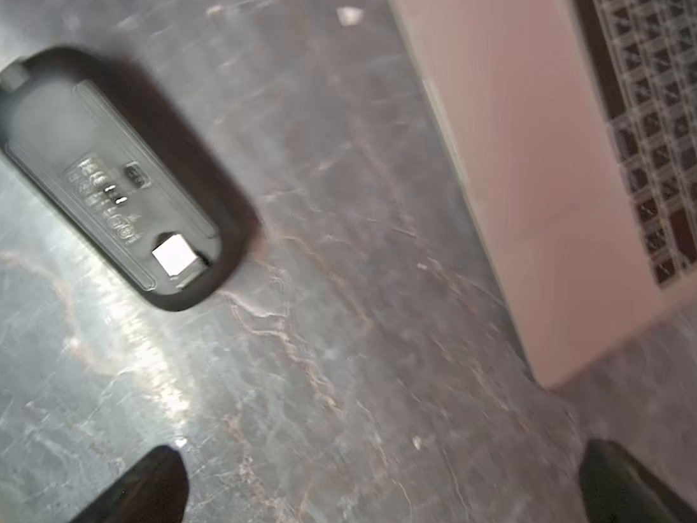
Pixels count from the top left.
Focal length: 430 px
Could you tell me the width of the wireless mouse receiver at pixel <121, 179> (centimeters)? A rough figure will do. The wireless mouse receiver at pixel <121, 179> measures 5 centimeters across.
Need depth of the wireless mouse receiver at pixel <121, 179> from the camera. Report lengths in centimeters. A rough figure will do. In camera coordinates, the wireless mouse receiver at pixel <121, 179> has a depth of 17 centimeters.
